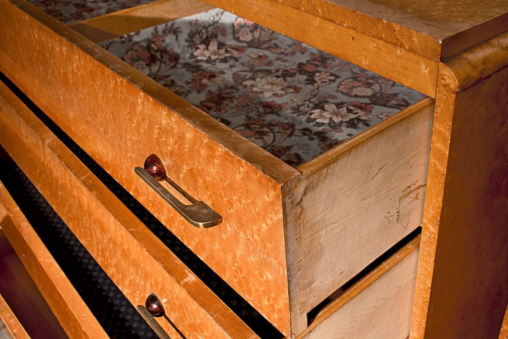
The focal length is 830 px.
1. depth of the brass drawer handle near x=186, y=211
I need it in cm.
It's roughly 89.8cm from the lens.
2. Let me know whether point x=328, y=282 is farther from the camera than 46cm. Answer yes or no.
yes
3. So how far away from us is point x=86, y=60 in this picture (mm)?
I'd estimate 1023mm.
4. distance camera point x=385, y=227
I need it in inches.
37.0in from the camera.
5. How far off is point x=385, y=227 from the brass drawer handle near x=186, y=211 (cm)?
Close to 22.7cm.
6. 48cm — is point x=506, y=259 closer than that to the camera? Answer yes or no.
no
